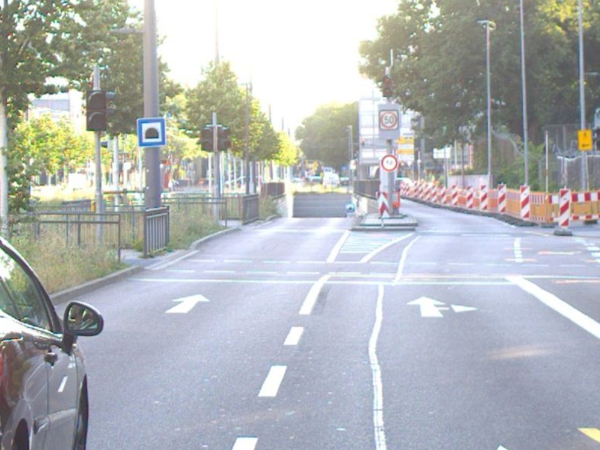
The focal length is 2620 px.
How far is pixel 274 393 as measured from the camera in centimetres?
1861

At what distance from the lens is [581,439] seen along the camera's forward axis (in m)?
15.8

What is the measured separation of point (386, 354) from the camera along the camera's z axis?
23059 mm

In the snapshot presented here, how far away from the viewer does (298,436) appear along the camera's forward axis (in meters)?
15.7

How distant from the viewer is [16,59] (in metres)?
38.6

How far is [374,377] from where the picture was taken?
20.2 m
